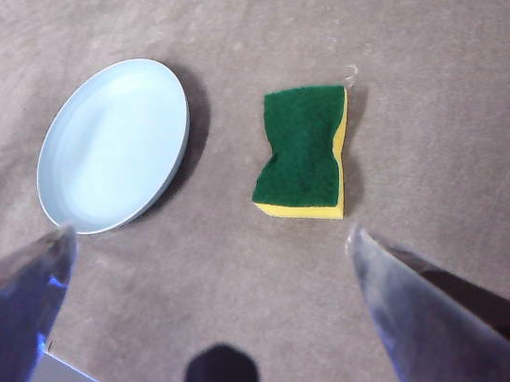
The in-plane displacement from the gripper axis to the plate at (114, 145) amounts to 0.11 m left and 0.09 m down.
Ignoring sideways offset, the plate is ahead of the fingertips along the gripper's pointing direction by 0.33 m.
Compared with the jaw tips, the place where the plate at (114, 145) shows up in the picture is higher.
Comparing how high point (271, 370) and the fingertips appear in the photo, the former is lower.
